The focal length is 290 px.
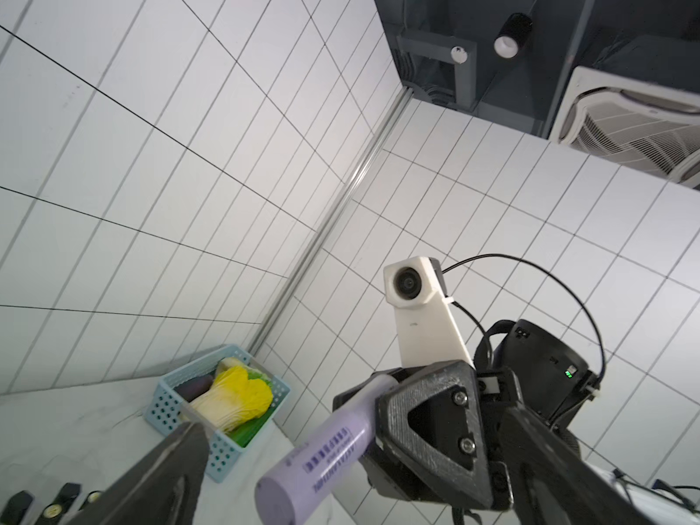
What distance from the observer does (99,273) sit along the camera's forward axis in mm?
479

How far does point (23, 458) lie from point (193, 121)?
513 millimetres

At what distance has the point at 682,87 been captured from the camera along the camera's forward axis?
5.374 ft

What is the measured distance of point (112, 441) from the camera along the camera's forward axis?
0.463 metres

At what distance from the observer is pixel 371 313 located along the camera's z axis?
0.793 m

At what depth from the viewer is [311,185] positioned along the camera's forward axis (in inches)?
31.08

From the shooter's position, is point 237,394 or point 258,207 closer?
point 237,394

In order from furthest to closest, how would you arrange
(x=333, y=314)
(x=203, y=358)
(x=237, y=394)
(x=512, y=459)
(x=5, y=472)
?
(x=333, y=314) → (x=203, y=358) → (x=237, y=394) → (x=5, y=472) → (x=512, y=459)

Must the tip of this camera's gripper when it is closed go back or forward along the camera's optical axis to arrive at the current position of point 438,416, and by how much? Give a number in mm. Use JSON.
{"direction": "forward", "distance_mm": 62}

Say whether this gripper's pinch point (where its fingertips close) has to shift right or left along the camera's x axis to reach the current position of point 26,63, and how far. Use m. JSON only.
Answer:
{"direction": "left", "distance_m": 0.362}

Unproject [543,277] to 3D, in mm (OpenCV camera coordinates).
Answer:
(423, 31, 671)

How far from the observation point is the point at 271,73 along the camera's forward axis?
554mm

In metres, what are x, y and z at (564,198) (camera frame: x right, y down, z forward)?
(0.477, -0.134, 0.686)

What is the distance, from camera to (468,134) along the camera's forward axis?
0.797 meters

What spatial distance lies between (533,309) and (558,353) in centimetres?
51.4

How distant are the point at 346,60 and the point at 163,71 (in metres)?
0.404

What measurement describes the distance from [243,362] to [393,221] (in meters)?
0.552

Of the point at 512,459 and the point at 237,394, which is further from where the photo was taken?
the point at 237,394

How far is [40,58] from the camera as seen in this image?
0.325m

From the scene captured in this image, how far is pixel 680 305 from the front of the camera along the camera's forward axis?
581 mm

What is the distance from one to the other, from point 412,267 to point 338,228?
0.706m

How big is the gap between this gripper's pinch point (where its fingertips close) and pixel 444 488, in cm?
7.0

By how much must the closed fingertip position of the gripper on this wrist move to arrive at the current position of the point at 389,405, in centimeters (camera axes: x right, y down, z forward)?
(2.1, 0.6, 3.1)

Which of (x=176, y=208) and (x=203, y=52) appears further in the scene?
(x=176, y=208)

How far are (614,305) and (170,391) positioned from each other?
868 millimetres

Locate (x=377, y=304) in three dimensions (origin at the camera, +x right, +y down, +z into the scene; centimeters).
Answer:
(7.3, 10.7, 79.3)

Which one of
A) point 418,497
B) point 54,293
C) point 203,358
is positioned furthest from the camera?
point 203,358
